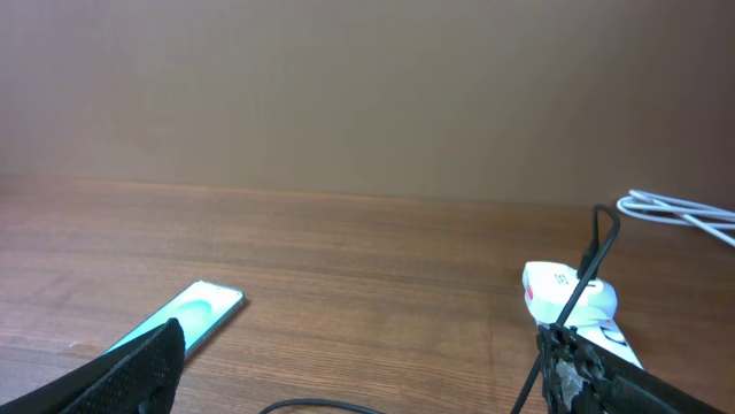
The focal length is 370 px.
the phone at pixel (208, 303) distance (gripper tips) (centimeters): 33.1
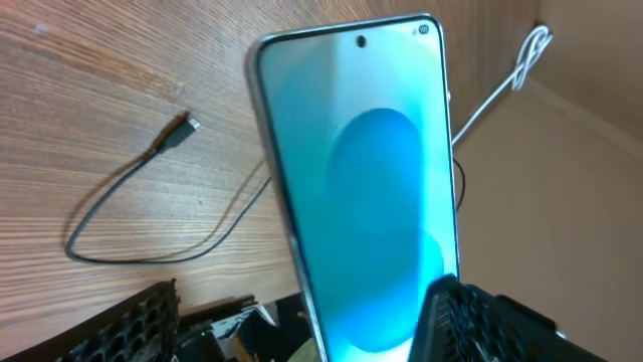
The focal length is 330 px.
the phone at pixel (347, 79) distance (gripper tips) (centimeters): 6.4
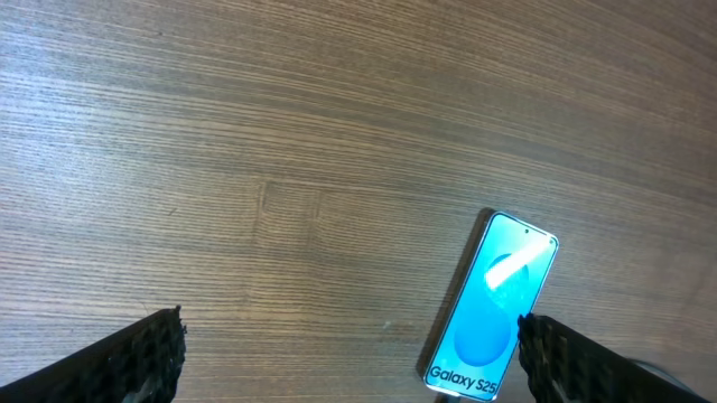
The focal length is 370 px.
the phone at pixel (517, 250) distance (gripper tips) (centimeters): 22.9
